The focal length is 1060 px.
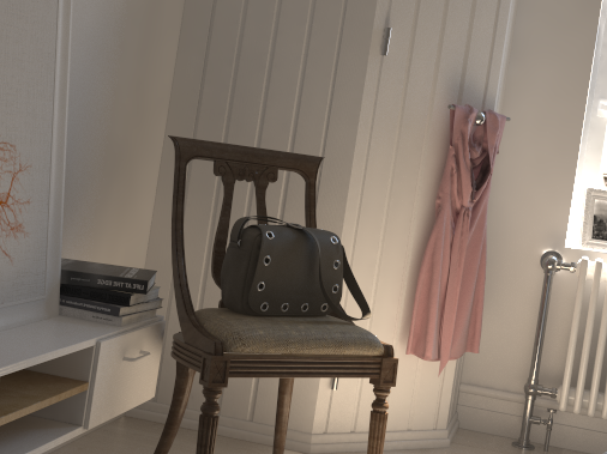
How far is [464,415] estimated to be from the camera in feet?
12.4

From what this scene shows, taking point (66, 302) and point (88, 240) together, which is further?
point (88, 240)

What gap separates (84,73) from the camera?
9.12ft

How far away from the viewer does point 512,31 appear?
11.9 feet

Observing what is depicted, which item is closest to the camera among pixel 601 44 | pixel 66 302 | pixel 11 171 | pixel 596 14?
pixel 11 171

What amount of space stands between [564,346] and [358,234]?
0.96 m

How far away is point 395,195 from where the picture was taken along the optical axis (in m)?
3.28

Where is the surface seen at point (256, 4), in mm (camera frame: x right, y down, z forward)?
(-146, -688, 3249)

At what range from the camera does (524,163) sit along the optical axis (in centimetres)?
369

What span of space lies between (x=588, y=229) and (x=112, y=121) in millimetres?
1711

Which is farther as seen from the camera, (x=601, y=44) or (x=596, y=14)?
(x=601, y=44)

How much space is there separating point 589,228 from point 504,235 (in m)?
0.30

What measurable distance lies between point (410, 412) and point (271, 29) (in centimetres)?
130

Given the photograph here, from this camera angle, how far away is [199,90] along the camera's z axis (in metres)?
3.31

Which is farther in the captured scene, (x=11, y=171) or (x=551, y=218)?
(x=551, y=218)

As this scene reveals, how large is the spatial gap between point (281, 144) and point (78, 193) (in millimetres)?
667

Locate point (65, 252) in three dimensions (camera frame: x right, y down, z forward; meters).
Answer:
(-0.62, 0.06, 2.86)

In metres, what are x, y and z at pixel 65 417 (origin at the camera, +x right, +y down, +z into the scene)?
(-0.51, 0.41, 2.37)

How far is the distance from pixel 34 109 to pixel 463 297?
1.61 m

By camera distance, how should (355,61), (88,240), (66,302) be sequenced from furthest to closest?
(355,61), (88,240), (66,302)

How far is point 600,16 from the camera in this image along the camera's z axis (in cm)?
376

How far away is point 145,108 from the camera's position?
3.18 meters

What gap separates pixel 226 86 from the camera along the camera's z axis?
3.28m
